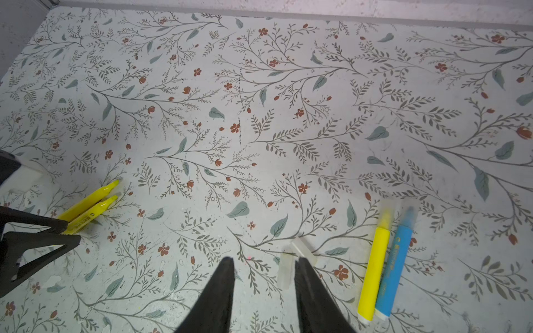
End effector frame, image vertical: up or down toward the yellow highlighter seen at (372, 276)? Answer: I'd say down.
Should the hand be moved left or right to match up with the blue pen seen at (402, 238)? Answer: right
How far ahead of your fingertips is the yellow pen seen at (98, 194), counting only the way the gripper faces? Answer: It's 7.4 in.
How far is the yellow pen seen at (98, 194) displaced sideways from the gripper fingers? Answer: 10.8 in to the left, approximately.
Distance the end effector must still advance to draw even with the yellow highlighter seen at (372, 276)? Answer: 3.0 in more.
Am I to the right of the yellow highlighter seen at (372, 276), meaning I should slide left? Write 1 for yes and 0 for no. Answer: 0
